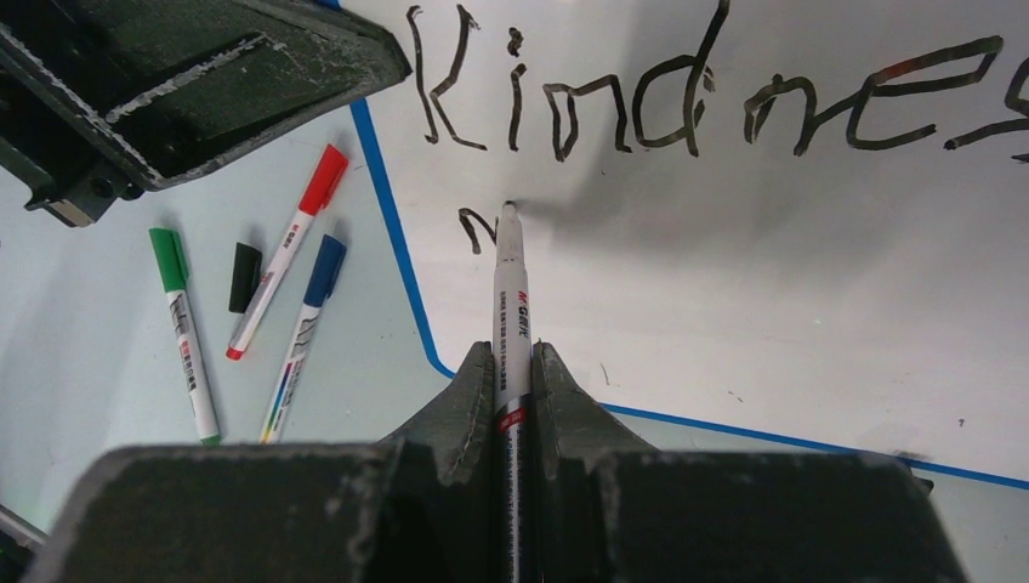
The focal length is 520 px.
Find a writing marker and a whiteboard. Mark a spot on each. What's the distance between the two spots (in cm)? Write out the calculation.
Writing marker: pixel (330, 169), depth ~ 30.8 cm
Whiteboard: pixel (773, 194), depth ~ 15.0 cm
Gap in the image plane ~ 19.1 cm
Depth gap = 30.8 - 15.0 = 15.8 cm
Distance = sqrt(gap in the image plane**2 + depth gap**2) = sqrt(19.1**2 + 15.8**2) = 24.8 cm
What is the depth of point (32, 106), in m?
0.135
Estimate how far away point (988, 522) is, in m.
0.248
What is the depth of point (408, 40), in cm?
13.9
